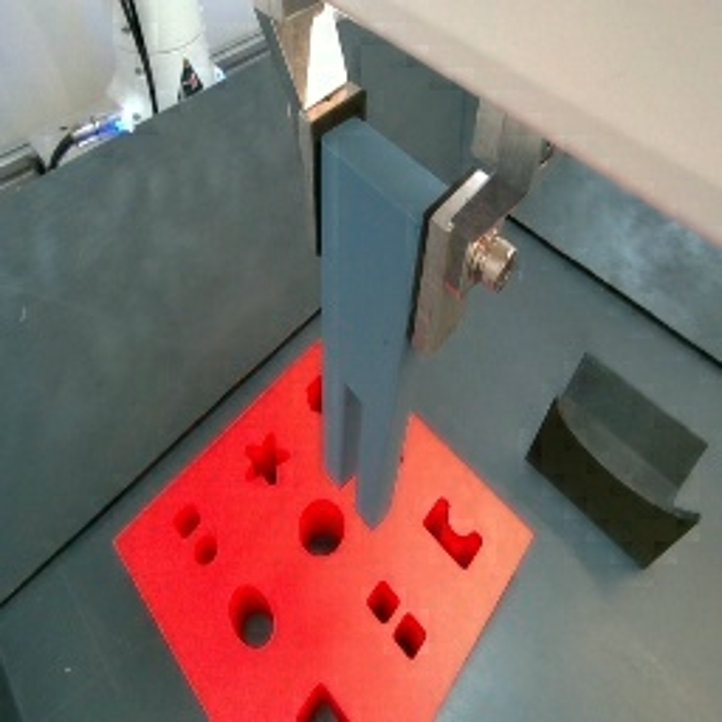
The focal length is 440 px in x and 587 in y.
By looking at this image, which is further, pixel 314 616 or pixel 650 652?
pixel 650 652

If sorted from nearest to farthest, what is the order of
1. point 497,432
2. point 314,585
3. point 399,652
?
point 399,652 < point 314,585 < point 497,432

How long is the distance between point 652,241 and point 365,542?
0.424 meters

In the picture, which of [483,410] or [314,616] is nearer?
[314,616]

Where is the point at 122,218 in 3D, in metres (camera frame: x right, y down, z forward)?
(-0.207, -0.098, 0.395)

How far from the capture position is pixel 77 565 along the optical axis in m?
0.370

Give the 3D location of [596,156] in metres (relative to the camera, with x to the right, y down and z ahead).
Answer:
(0.037, -0.024, 0.066)

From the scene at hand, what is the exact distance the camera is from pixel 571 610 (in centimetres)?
35.9

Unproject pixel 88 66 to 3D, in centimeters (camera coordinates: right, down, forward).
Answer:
(-37.4, -31.7, 62.0)

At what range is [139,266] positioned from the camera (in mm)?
403

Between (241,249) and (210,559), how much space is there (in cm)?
23.2

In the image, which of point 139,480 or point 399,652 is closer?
point 399,652

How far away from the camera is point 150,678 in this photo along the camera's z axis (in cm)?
33.1

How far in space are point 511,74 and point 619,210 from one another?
0.534 m

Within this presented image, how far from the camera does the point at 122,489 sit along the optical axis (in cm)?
39.6

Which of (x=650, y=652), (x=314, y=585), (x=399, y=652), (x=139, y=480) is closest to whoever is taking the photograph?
(x=399, y=652)

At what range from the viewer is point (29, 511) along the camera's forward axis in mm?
353

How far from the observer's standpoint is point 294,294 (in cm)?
49.2

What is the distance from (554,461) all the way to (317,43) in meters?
0.364

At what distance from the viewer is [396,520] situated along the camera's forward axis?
34.3 centimetres

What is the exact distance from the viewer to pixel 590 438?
434mm

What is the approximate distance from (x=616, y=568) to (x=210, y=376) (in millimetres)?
394

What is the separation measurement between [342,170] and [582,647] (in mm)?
355
